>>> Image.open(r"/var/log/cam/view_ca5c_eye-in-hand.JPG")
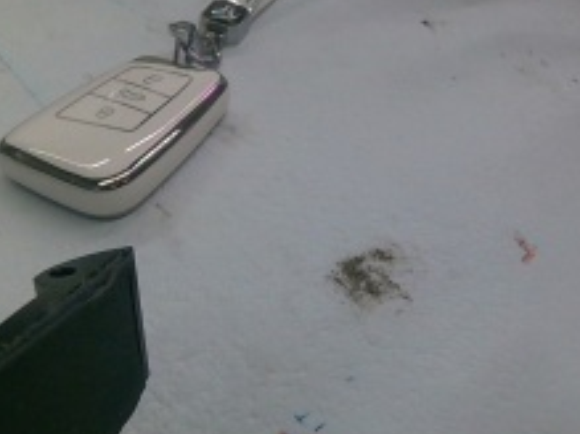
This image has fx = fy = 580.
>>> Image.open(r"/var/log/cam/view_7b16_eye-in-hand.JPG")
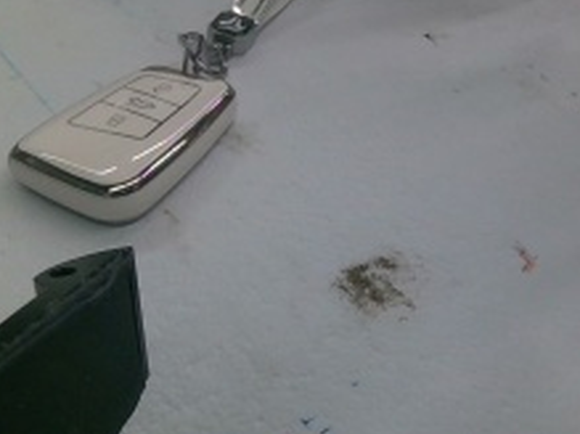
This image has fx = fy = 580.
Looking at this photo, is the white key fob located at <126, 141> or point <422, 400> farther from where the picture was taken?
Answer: white key fob located at <126, 141>
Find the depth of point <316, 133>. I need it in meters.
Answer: 0.22
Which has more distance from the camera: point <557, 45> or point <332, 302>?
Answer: point <557, 45>
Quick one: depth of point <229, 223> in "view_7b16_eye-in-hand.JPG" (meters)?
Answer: 0.18
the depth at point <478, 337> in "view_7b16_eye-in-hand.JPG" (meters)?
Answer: 0.16
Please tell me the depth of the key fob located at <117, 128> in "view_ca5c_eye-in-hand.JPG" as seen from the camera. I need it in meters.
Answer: 0.18
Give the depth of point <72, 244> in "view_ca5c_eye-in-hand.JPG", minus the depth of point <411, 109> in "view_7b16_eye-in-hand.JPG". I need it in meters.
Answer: -0.07
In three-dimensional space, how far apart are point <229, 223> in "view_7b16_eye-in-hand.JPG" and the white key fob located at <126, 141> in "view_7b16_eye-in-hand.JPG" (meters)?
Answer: 0.04
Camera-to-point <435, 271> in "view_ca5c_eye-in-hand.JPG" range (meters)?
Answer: 0.17
